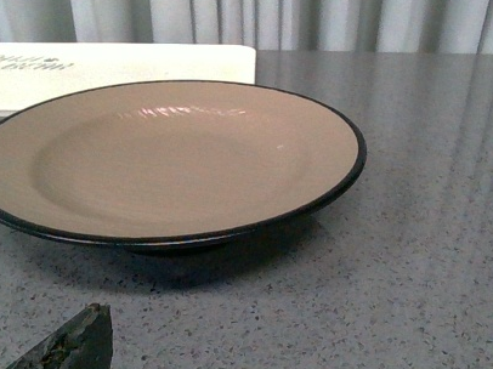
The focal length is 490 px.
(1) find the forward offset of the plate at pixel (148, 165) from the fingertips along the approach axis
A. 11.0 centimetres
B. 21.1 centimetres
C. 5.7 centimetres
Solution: B
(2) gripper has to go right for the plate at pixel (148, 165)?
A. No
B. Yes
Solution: A
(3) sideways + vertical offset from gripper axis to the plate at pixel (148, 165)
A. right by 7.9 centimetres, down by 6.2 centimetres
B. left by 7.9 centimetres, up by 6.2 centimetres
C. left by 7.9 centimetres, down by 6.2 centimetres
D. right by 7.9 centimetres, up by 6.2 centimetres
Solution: C
